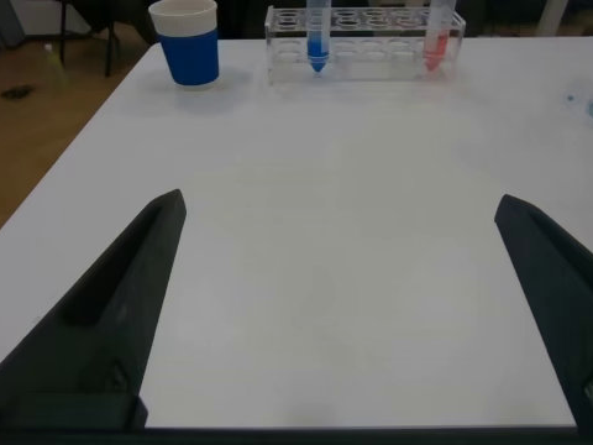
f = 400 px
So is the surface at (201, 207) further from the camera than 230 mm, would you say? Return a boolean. true
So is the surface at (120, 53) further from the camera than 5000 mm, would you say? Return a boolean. false
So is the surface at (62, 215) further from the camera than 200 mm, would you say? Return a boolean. true
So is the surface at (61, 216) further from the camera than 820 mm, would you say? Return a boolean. false
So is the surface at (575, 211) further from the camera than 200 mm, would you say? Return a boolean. true
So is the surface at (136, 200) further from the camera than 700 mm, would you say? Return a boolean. false
